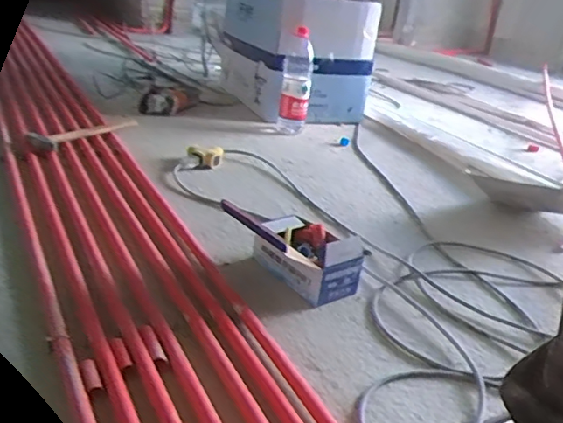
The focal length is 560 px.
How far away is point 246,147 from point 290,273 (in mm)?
702

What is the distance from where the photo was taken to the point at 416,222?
1280 millimetres

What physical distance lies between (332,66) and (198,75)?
80.5cm

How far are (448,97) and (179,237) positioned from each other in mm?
1963

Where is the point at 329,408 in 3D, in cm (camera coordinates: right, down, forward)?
(6.0, 25.0, 71.5)

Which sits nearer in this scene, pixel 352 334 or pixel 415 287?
pixel 352 334

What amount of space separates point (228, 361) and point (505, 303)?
0.529 metres

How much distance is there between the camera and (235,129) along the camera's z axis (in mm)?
1723

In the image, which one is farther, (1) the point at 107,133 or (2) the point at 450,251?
(1) the point at 107,133

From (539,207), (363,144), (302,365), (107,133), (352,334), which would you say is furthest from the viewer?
(363,144)

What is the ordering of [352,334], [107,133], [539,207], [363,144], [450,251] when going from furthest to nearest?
1. [363,144]
2. [107,133]
3. [539,207]
4. [450,251]
5. [352,334]

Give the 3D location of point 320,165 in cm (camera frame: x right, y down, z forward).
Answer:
(10.9, -12.9, 158.2)

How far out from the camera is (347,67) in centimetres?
183.1

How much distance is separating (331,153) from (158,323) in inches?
39.71

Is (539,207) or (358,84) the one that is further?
(358,84)

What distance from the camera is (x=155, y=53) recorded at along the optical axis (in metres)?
2.803

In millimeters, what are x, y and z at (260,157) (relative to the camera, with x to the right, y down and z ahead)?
(-56, -147, 1547)

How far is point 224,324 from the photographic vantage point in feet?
2.753

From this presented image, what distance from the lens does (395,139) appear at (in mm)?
1947

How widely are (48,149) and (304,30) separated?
817 mm

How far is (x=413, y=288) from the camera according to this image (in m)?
1.013

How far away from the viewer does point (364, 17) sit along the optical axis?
1844 mm

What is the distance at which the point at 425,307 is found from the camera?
38.23 inches
